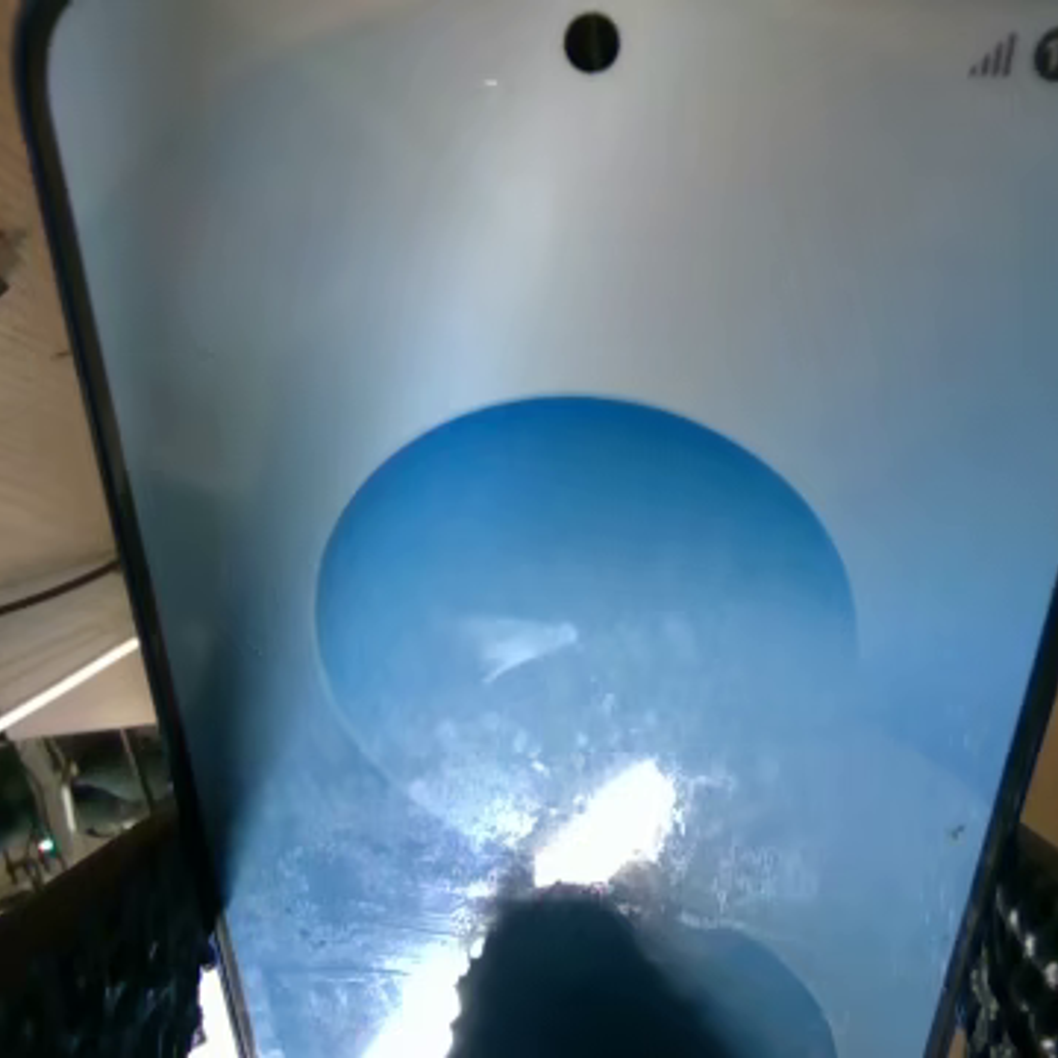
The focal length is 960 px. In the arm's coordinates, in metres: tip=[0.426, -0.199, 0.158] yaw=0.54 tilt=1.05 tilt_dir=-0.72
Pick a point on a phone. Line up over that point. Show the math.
Phone: pixel (621, 307)
Going straight down, the gripper lands at: (588, 868)
Offset right in the image ≈ 0.022 m
Offset up in the image ≈ 0.038 m
Image right, in the arm's axes = (cos(yaw), sin(yaw)) = (cos(0.54), sin(0.54)) = (0.858, 0.514)
Image up, in the arm's axes = (-sin(yaw), cos(yaw)) = (-0.514, 0.858)
Move = offset right × image right + offset up × image up = 0.022 × (0.858, 0.514) + 0.038 × (-0.514, 0.858) = (-0.001, 0.044) m
New position = tip + move = (0.426, -0.199) + (-0.001, 0.044) = (0.425, -0.155) m
Distance to move = √((-0.001)² + 0.044²) = 0.044 m
Lined up before moving (within 0.02 m)? 0.044 ≥ 0.02, so no
